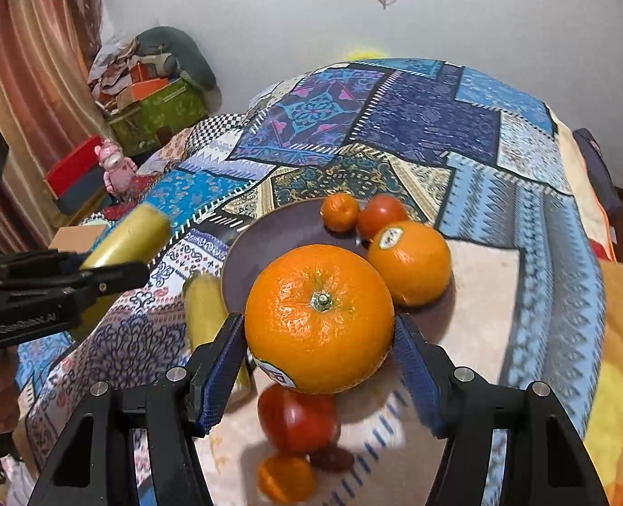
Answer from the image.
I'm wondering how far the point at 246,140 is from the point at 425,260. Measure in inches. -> 15.6 in
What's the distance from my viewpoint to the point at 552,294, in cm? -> 15.9 cm
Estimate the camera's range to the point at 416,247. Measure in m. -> 0.188 m
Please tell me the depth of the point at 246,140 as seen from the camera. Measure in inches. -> 18.2 in
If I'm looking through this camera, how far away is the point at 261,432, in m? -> 0.154 m
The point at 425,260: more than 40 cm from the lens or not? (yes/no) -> no
